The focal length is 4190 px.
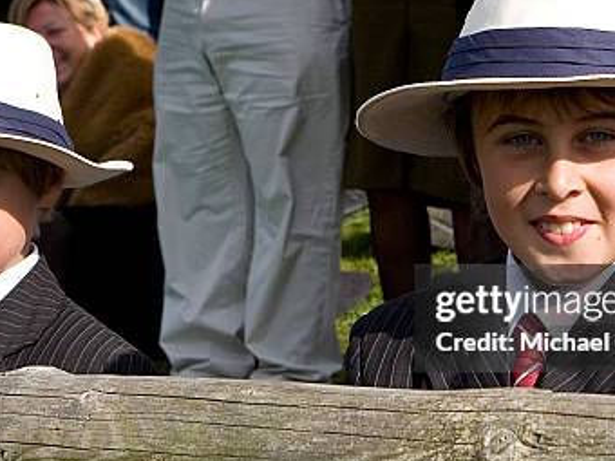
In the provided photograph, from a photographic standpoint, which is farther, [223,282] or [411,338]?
[223,282]

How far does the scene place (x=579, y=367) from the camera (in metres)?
5.61

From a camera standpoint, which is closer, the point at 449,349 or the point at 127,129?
the point at 449,349

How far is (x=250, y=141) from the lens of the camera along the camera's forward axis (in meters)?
11.3

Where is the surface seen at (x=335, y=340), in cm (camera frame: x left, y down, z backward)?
(-8, 30, -1123)

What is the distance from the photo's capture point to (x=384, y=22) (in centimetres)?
1048

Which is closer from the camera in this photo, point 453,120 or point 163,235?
point 453,120

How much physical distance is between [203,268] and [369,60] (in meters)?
1.32

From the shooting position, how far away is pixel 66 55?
13209 millimetres

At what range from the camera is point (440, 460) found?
460 cm

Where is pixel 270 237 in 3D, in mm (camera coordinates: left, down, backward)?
(100, 19, -11270)

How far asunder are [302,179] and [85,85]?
1833 mm

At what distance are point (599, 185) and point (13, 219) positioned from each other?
1614 millimetres

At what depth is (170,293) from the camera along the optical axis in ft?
39.1

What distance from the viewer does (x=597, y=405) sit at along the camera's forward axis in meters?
4.57

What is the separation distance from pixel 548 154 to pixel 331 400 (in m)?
1.06

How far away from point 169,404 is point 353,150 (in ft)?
19.4

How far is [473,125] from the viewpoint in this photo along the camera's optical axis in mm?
6087

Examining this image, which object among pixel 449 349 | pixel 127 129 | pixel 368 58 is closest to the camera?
pixel 449 349

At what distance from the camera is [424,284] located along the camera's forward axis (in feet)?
20.3

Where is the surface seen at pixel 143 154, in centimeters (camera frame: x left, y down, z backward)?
(49, -23, -1260)

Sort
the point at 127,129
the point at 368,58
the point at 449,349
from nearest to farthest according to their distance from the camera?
the point at 449,349
the point at 368,58
the point at 127,129

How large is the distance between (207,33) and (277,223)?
547 millimetres
